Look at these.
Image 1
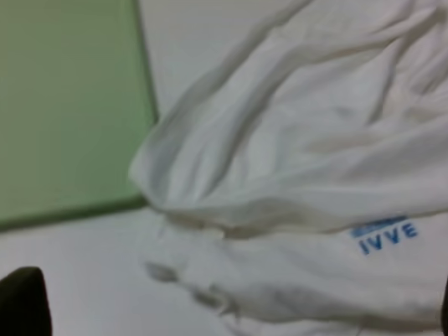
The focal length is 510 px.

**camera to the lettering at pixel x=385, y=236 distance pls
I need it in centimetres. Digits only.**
38.2

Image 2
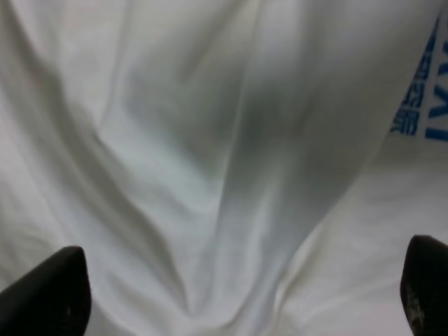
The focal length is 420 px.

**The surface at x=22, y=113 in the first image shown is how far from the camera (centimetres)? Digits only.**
43.0

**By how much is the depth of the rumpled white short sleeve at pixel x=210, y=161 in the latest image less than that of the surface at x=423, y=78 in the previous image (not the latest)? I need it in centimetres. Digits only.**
28.6

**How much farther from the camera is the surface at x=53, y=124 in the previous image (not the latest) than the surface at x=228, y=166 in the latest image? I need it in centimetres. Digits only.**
23.8

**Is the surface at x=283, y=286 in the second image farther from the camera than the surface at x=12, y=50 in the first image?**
no

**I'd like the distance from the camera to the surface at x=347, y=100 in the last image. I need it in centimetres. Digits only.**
17.4

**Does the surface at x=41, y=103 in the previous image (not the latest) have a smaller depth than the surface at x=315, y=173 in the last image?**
no

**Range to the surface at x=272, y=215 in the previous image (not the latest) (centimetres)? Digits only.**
39.3

